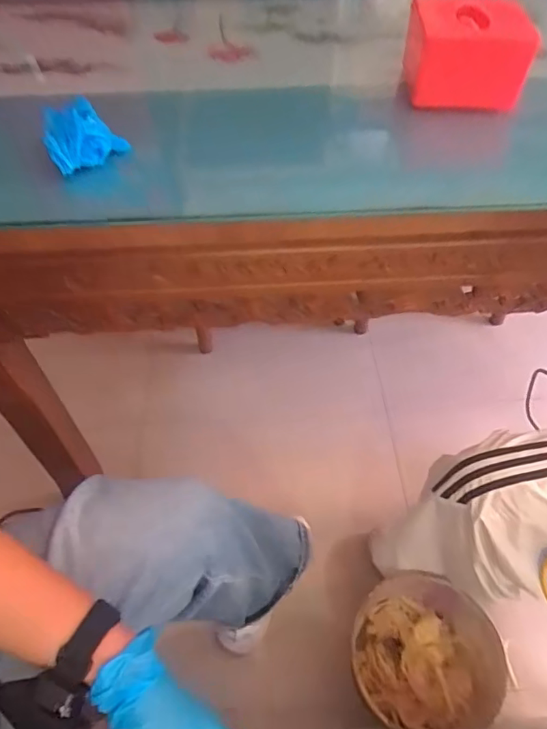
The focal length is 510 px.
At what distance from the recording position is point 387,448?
104.2cm

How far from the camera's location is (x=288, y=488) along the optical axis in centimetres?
104.6

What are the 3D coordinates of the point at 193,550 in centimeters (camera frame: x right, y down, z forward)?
(-8.4, 19.5, 53.1)

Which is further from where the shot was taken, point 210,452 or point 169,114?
point 210,452

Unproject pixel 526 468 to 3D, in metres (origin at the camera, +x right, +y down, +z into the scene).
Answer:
(0.293, 0.121, 0.587)

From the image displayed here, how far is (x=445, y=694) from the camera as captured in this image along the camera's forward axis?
718mm

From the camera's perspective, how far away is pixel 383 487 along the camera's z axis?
102.3cm

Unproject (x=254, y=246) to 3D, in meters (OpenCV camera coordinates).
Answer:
(-0.019, -0.117, 0.500)

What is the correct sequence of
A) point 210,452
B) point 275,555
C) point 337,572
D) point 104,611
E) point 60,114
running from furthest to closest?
point 210,452 → point 337,572 → point 275,555 → point 60,114 → point 104,611

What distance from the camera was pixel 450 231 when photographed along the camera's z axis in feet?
1.632

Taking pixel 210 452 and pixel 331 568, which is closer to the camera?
pixel 331 568

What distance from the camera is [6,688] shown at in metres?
0.373

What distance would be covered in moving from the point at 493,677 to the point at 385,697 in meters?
0.158

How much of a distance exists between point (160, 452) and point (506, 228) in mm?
781

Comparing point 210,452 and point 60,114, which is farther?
point 210,452

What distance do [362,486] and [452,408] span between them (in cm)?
27.7

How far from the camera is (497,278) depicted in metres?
0.570

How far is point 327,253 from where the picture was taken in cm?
51.9

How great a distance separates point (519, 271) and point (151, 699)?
53.9 cm

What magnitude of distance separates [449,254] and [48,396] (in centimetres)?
58.4

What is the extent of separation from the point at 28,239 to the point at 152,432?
2.120ft

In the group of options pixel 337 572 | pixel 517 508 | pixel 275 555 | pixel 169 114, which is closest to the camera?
pixel 517 508

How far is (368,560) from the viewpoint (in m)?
0.939
